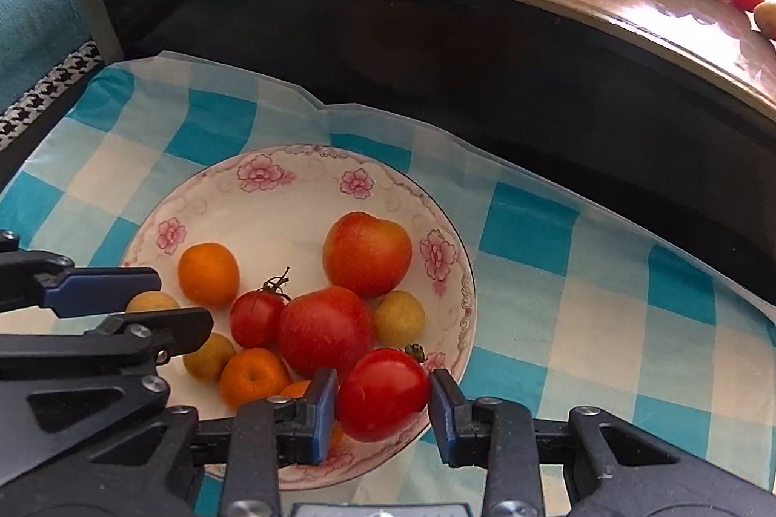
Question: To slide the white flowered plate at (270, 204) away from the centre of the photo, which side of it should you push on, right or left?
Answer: right

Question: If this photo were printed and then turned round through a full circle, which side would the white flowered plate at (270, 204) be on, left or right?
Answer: left

